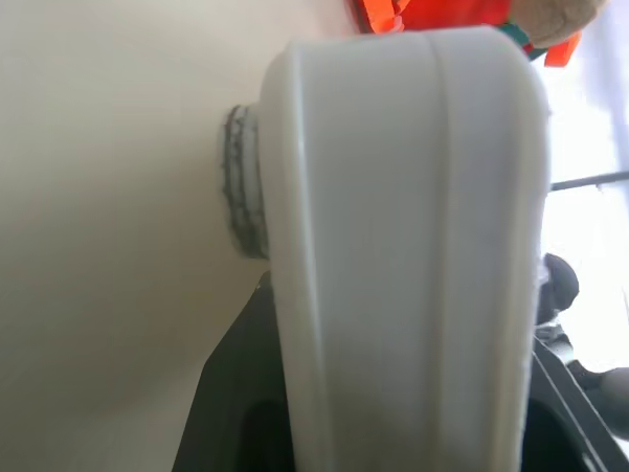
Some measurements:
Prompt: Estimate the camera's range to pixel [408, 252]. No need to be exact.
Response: 6 cm.

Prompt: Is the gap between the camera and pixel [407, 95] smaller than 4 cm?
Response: No.

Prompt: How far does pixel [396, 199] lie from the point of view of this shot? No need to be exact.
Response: 6 cm.

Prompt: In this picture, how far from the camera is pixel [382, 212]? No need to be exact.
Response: 6 cm.

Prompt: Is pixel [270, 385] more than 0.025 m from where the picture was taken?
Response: Yes.

